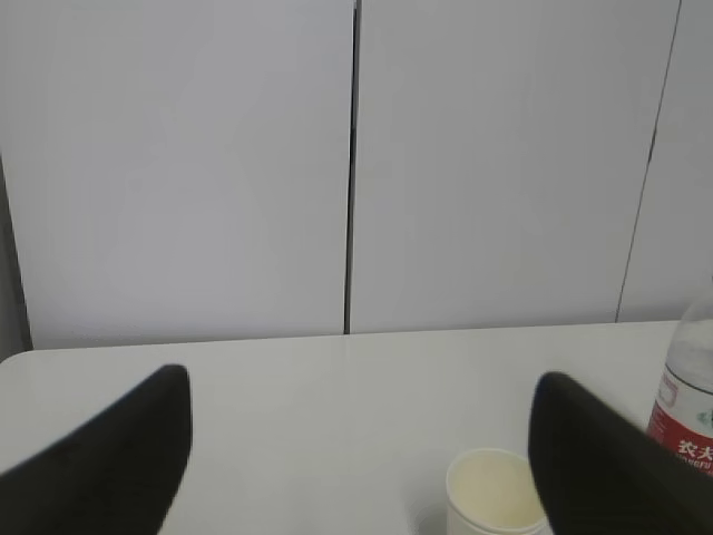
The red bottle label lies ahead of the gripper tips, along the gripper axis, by 26.2 centimetres.
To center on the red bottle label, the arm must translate right.
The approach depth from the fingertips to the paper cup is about 21.2 centimetres.
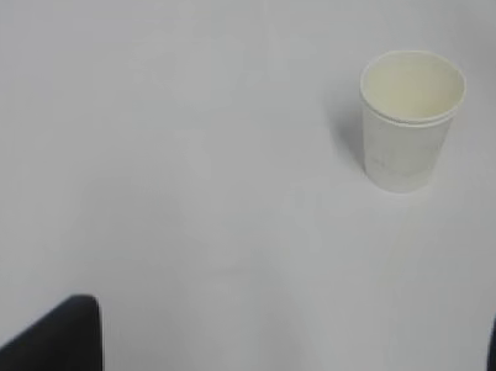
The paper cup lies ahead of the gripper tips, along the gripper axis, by 33.4 centimetres.
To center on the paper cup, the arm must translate right.
